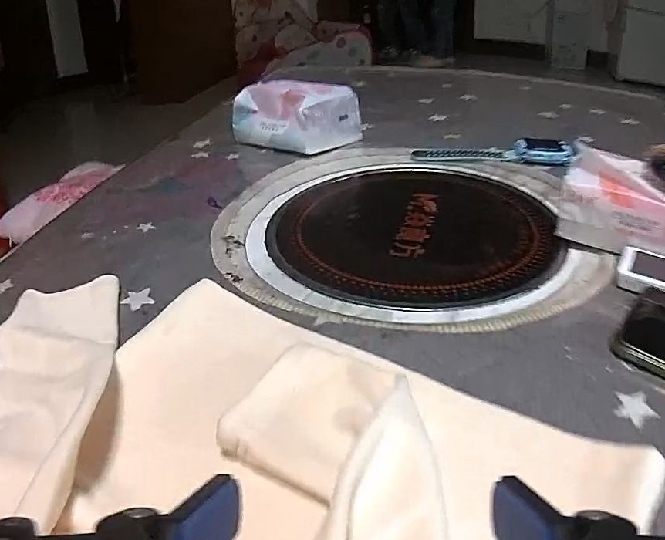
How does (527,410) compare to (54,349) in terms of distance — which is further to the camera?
(54,349)

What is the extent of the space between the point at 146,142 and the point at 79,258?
2.61 metres

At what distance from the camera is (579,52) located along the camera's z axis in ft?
13.25

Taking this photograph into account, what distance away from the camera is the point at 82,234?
0.47m

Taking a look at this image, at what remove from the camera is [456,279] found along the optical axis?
375mm

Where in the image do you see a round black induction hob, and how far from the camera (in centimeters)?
[413,245], 41.8 centimeters

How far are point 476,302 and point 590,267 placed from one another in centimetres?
9.8

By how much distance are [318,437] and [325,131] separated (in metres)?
0.40

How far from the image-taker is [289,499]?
0.22 metres

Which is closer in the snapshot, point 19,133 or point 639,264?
point 639,264

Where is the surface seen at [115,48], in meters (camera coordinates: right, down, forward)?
(-1.672, -1.749, 3.989)

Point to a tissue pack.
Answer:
(297, 114)

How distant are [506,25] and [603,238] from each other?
4474 millimetres

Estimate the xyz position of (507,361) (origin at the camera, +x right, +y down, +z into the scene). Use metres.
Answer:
(0.094, 0.048, 0.297)

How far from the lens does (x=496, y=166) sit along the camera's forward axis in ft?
1.78

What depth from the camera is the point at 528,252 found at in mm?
402

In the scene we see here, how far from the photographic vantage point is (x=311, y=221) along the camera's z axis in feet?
1.50

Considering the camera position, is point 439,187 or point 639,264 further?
point 439,187

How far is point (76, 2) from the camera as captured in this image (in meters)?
4.05
